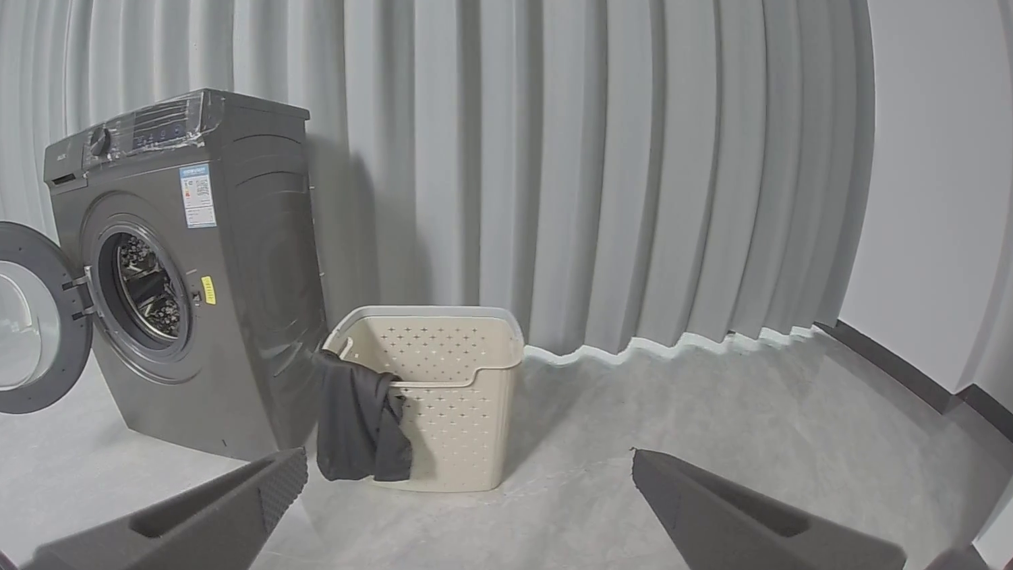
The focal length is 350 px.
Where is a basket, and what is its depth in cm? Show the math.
Position in the image: (454, 359)
Opposite edges: (422, 491), (424, 307)
Size in pixels = √((424 − 422)² + (491 − 307)²) = 184 px
True size ≈ 42.2 cm
Distance from the camera = focal length × true size / size in pixels = 350 × 42.2 / 184 = 80.3 cm
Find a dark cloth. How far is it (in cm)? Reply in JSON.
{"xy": [360, 413], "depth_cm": 59.0}
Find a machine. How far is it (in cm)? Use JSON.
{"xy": [185, 258], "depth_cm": 56.5}
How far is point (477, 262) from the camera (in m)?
1.156
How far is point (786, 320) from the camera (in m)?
1.191
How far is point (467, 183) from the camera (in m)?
1.048
